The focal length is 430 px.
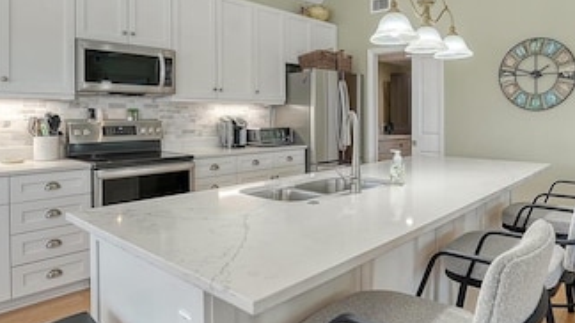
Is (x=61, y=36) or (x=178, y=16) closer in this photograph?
(x=61, y=36)

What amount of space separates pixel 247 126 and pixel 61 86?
200 centimetres

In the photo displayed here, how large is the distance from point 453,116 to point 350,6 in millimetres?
1981

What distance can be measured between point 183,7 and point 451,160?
2770mm

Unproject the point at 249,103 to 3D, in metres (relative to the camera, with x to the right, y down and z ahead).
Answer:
(-0.38, -0.66, 4.75)

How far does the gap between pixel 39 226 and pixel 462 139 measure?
3692mm

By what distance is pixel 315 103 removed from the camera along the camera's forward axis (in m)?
4.71

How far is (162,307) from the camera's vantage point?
1.40 m

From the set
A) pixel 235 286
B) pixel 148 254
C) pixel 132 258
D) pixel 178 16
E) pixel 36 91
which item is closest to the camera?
pixel 235 286

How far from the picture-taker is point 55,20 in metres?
3.33

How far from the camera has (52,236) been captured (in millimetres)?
3186

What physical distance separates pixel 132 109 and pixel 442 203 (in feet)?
10.2

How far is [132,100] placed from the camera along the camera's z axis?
403 cm

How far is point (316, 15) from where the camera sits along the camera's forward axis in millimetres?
5226

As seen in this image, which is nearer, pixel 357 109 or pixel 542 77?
pixel 542 77

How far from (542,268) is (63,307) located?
9.83ft

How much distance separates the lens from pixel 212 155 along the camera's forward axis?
3.94 m

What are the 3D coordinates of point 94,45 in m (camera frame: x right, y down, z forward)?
(-1.47, -0.93, 3.51)

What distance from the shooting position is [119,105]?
399 centimetres

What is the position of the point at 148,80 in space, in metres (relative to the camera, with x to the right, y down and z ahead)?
(-1.15, -0.72, 3.80)

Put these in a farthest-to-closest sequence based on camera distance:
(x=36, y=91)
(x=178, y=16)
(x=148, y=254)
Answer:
1. (x=178, y=16)
2. (x=36, y=91)
3. (x=148, y=254)

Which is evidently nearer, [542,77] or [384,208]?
[384,208]

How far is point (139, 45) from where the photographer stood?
3750 mm
